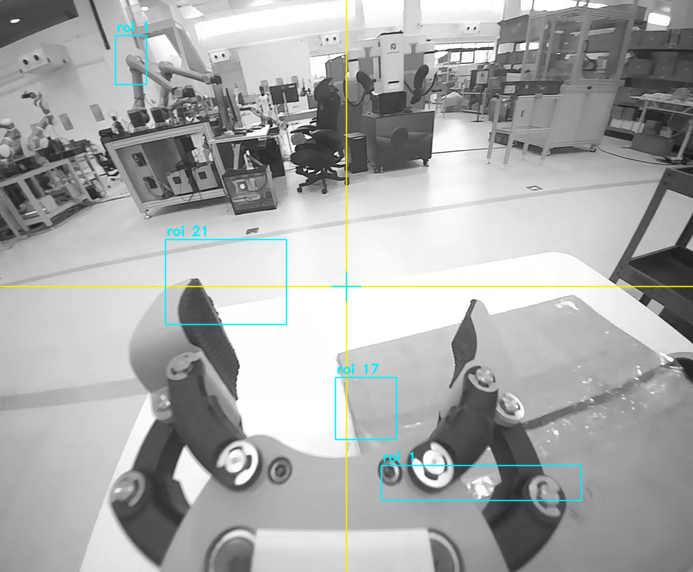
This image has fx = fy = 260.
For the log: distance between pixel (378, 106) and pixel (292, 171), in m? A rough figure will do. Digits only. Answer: 1.5
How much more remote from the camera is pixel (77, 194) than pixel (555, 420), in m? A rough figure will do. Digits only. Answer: 3.4
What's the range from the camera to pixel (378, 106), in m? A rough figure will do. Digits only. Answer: 3.3
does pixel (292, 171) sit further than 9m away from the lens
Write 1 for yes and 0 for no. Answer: 0
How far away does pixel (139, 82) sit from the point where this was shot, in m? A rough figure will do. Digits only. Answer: 2.7
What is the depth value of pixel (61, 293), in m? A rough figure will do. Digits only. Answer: 1.9
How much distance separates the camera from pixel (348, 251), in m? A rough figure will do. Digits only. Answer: 2.0
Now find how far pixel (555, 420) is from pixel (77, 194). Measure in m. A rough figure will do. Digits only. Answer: 5.6
